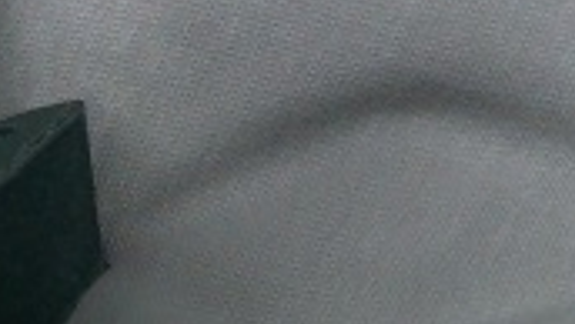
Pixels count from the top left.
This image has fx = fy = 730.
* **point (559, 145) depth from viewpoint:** 9.8 cm
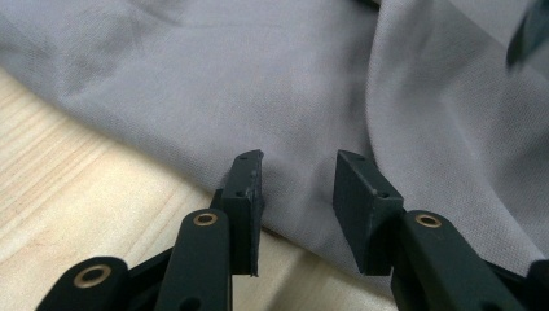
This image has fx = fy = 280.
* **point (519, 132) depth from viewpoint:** 11.2 cm
